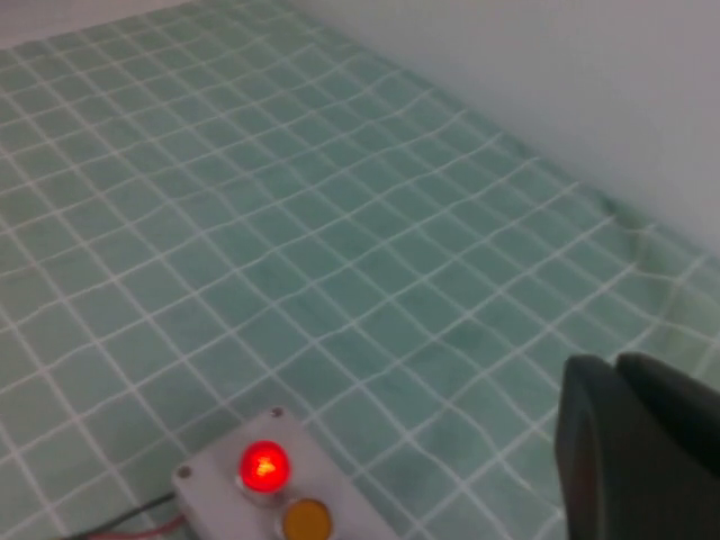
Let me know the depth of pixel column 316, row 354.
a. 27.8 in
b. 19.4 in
b. 19.4 in
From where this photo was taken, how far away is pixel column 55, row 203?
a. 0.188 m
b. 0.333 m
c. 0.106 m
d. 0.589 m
d. 0.589 m
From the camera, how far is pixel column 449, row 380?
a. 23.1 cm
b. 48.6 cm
b. 48.6 cm
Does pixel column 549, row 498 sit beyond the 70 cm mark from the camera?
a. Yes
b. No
b. No
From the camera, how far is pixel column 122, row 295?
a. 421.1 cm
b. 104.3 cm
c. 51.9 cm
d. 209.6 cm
c. 51.9 cm
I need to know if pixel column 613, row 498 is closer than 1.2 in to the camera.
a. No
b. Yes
a. No
